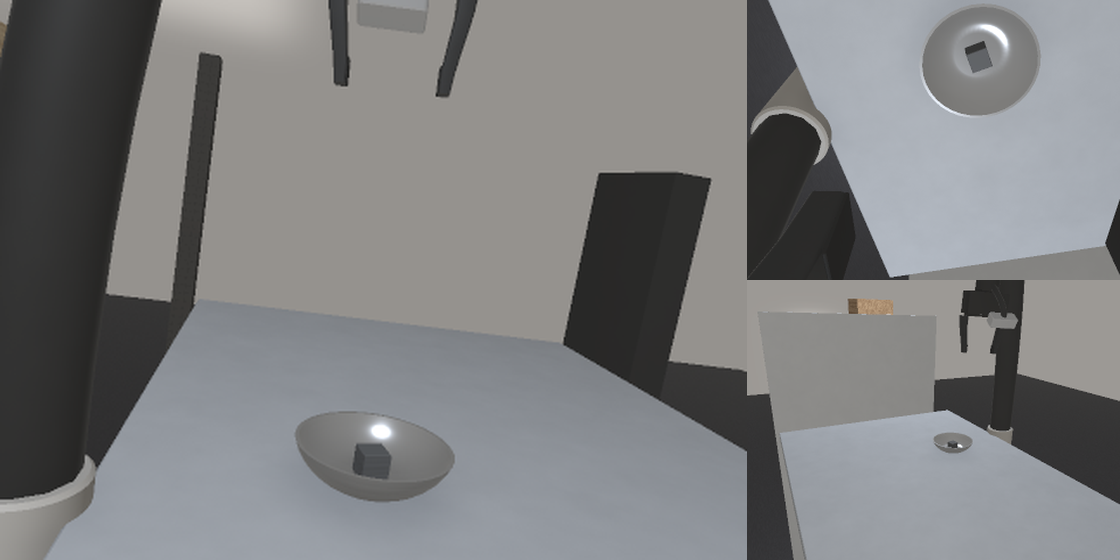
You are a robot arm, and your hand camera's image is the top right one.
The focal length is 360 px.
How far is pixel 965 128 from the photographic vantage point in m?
0.454

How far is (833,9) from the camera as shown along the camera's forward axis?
0.373 metres

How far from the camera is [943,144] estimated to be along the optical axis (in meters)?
0.467

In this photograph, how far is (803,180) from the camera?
0.382 m

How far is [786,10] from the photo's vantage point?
0.374m

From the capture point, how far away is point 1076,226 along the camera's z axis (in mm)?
552

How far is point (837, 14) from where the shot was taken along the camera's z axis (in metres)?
0.375

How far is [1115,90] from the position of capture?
16.64 inches
